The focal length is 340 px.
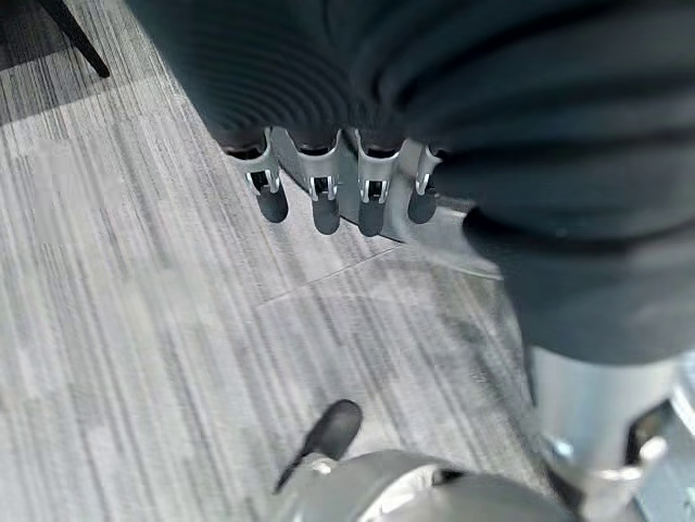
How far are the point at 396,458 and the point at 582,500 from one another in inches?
3.80

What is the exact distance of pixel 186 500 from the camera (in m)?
0.509

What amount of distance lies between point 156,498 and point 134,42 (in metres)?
0.813

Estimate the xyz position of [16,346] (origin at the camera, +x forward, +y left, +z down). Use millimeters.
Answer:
(536, 533, 105)

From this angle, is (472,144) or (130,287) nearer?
(472,144)

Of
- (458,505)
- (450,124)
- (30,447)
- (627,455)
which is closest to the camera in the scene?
(450,124)

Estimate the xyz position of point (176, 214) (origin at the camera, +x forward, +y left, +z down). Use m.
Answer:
(0.598, 0.311, -0.114)

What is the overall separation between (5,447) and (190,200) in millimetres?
467

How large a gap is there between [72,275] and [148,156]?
0.793 ft

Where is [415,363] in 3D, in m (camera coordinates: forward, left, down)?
(0.576, -0.103, 0.142)

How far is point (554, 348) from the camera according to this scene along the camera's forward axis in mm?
96

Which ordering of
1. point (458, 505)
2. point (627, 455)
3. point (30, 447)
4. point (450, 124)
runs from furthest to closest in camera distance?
point (30, 447) > point (458, 505) > point (627, 455) > point (450, 124)

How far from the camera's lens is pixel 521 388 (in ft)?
1.899

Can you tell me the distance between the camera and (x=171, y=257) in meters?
0.581

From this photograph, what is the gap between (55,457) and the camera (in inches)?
19.98

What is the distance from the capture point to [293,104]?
7.4 centimetres

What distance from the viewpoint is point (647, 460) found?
0.122 m

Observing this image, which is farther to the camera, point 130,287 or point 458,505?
point 130,287

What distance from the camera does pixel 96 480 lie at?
50.6 cm

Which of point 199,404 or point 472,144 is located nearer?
point 472,144

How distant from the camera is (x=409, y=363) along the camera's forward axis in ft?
1.887

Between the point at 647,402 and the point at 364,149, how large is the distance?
0.124 meters

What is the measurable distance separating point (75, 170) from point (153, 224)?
0.571 ft
